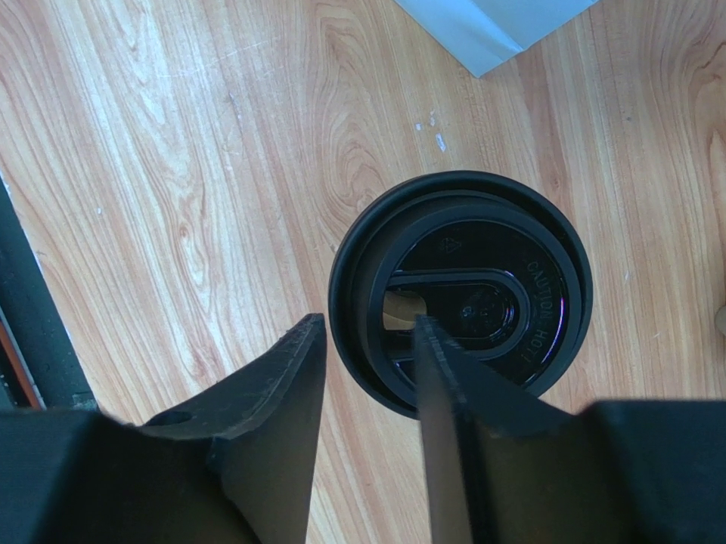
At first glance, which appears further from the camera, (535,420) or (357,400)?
(357,400)

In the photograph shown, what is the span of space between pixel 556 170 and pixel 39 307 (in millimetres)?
282

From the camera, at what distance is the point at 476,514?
0.216 ft

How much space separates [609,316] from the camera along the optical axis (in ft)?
0.893

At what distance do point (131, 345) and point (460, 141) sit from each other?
0.660 feet

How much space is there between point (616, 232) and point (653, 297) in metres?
0.045

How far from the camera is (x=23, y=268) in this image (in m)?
0.251

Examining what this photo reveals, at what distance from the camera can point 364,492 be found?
0.284 metres

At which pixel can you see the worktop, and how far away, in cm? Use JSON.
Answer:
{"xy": [176, 170], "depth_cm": 24.1}

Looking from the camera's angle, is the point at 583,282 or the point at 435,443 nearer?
the point at 435,443

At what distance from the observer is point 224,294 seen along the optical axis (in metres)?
0.255

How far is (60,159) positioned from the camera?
23.6 cm

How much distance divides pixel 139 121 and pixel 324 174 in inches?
3.63

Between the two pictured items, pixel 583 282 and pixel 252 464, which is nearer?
pixel 252 464

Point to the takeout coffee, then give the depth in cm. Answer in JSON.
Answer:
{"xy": [482, 283], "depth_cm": 15.0}

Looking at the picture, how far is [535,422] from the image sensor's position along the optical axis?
2.72 inches

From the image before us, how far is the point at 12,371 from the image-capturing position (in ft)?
0.859

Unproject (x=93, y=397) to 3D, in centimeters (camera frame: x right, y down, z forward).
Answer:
(-15.2, 7.1, 27.6)

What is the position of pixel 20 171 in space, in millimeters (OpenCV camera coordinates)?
(-165, -49, 236)
